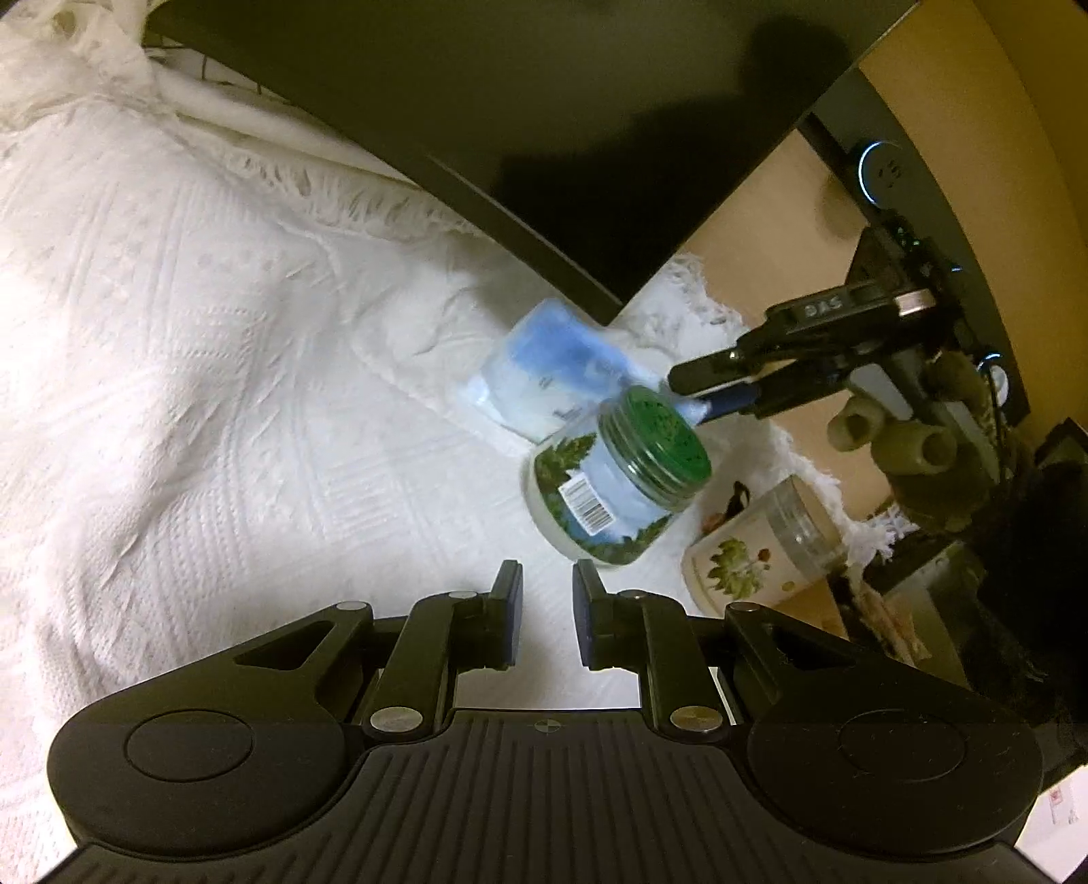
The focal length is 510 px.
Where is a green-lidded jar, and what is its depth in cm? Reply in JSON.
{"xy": [617, 474], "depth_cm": 24.1}
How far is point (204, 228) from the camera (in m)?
0.160
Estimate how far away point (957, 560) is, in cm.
49.8
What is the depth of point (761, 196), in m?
0.368
